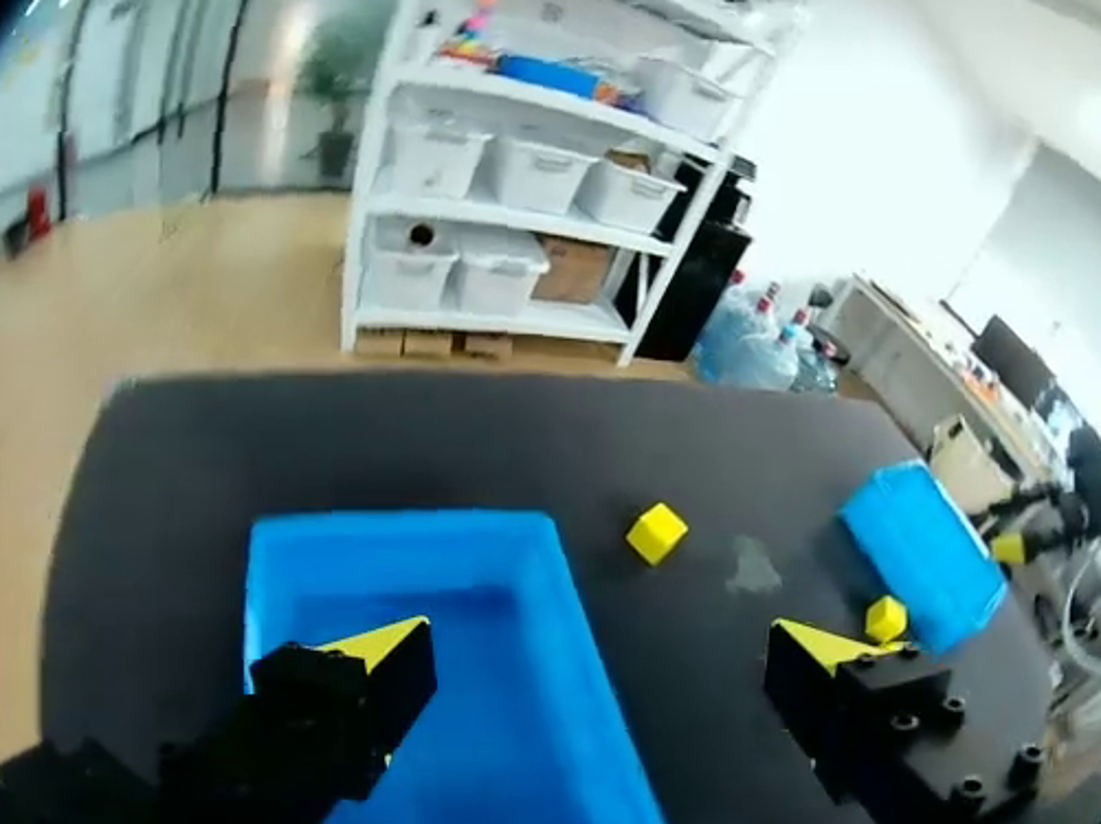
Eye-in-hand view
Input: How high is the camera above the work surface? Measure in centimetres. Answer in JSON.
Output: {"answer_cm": 27.9}
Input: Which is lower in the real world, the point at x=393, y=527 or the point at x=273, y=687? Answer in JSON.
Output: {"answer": "point at x=393, y=527"}
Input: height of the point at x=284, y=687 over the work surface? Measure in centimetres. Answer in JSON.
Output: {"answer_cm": 19.3}
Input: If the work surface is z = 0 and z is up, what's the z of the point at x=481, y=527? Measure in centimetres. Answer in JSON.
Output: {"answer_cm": 6.9}
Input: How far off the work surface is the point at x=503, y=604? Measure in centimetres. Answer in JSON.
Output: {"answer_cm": 0.0}
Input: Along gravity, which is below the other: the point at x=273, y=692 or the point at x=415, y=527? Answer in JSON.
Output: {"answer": "point at x=415, y=527"}
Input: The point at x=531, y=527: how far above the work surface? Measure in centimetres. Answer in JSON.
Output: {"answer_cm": 6.9}
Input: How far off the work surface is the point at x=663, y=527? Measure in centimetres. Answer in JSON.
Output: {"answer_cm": 2.7}
